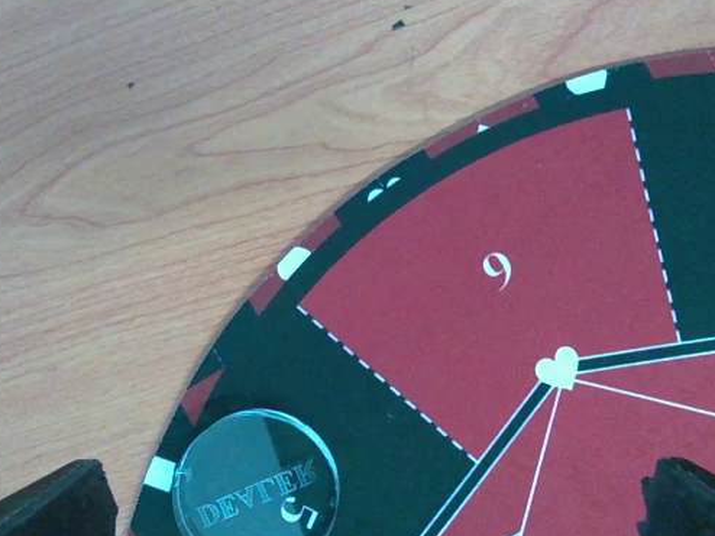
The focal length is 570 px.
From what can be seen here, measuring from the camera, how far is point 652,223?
206 millimetres

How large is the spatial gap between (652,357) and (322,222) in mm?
132

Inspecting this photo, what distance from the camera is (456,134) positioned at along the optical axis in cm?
21.1

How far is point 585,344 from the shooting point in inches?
8.09

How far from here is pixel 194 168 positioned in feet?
0.71

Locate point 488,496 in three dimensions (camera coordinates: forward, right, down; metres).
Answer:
(0.205, 0.048, 0.084)

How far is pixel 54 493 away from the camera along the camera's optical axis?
0.08m

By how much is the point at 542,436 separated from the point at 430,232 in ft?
0.28

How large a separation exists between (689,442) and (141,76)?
247mm

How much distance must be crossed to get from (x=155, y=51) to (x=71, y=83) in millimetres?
35

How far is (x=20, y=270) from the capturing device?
8.63 inches

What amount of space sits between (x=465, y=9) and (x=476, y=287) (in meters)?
0.10

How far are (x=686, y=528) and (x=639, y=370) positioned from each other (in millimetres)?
138

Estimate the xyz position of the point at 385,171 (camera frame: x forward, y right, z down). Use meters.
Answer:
(0.213, 0.011, -0.036)

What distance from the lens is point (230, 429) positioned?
0.20 meters

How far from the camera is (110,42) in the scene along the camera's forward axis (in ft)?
0.72

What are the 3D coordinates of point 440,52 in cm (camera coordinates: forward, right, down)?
(21.4, 3.1, -8.0)

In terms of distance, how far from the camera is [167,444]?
212 millimetres
